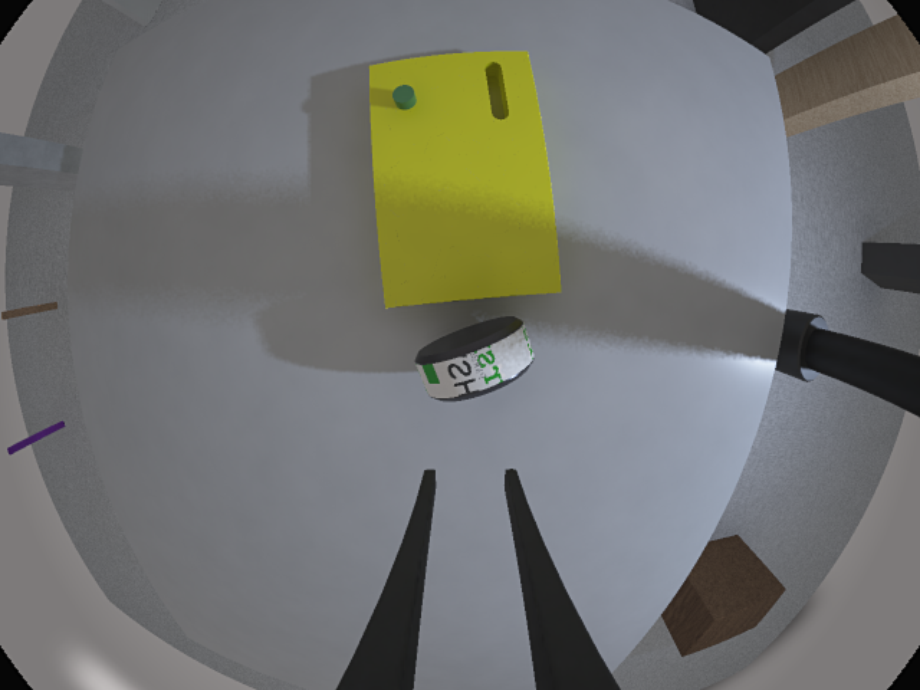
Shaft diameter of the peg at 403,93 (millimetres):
17
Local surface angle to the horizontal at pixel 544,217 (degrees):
0
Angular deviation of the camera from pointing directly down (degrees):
11
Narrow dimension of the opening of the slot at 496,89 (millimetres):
14
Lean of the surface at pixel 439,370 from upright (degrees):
57
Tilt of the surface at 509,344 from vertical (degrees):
52
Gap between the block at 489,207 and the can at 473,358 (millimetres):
15
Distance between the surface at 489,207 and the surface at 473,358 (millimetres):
117
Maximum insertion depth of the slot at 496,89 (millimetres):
24
